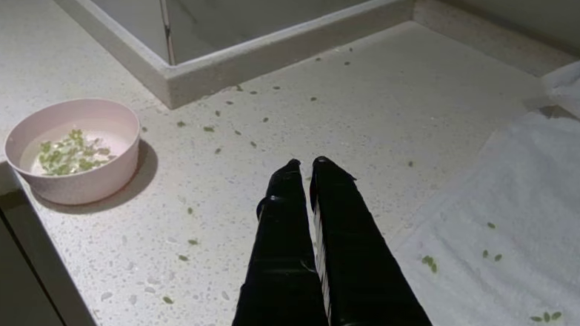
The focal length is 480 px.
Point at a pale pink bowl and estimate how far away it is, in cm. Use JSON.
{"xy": [107, 121], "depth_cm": 48.7}
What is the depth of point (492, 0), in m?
0.63
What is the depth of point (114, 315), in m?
0.36
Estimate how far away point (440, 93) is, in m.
0.57
